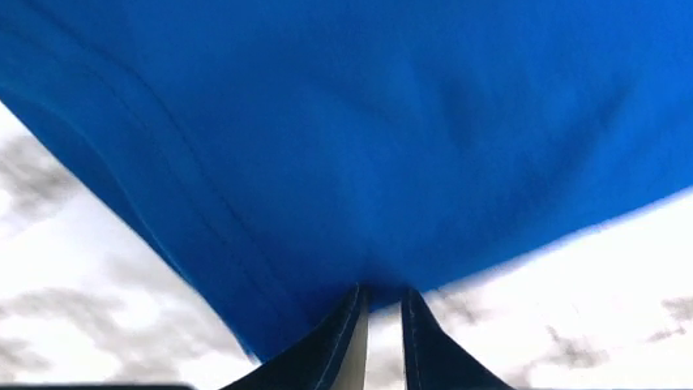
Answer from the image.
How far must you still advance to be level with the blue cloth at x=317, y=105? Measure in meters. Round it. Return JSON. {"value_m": 0.02}
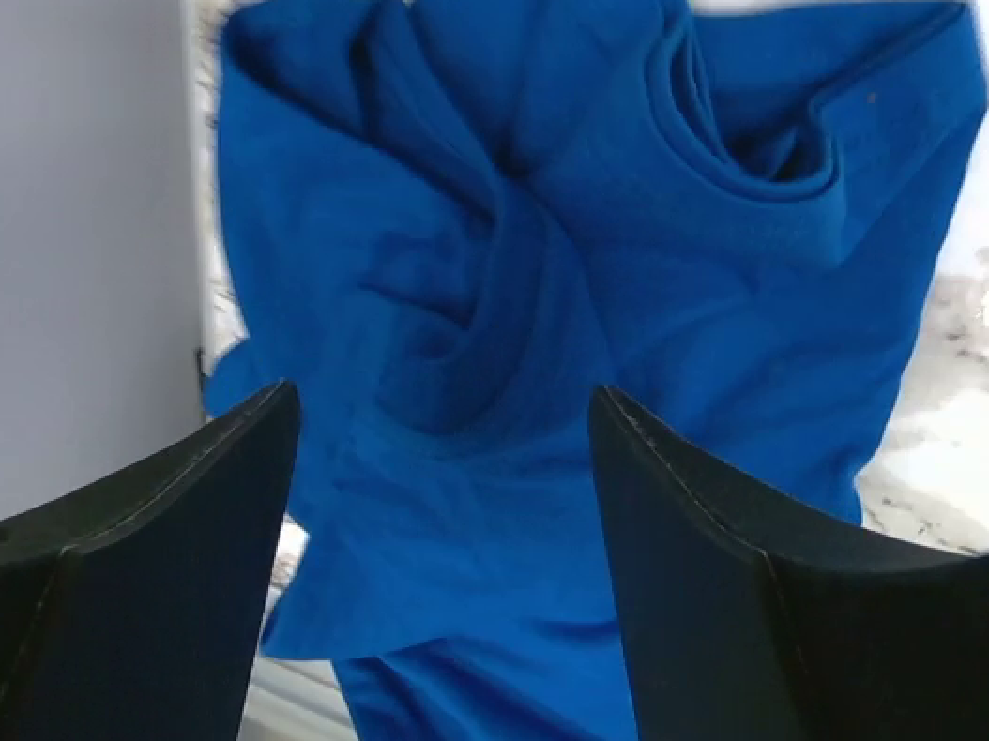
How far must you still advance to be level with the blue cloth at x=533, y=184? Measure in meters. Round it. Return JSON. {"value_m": 0.07}
